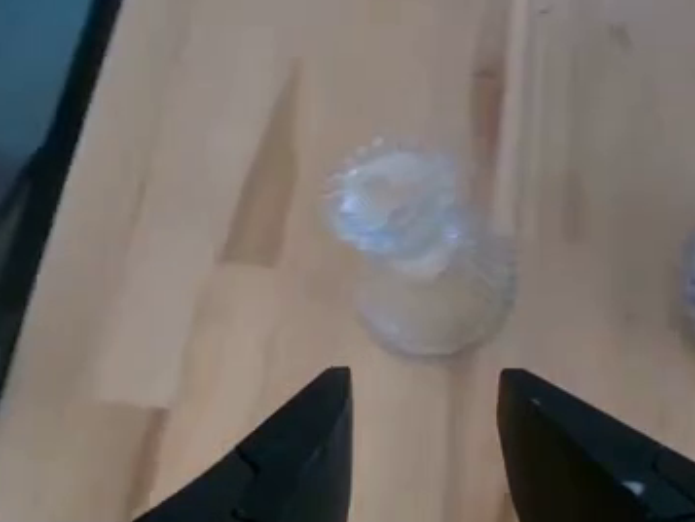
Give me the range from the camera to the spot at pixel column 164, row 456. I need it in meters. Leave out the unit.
0.277

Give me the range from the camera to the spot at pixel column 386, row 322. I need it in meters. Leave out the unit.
0.270

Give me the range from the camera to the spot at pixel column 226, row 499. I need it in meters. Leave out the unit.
0.062

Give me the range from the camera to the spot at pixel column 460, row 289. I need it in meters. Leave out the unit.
0.266

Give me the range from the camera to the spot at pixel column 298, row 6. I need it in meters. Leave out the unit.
0.345

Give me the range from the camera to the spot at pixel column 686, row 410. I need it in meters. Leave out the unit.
0.225

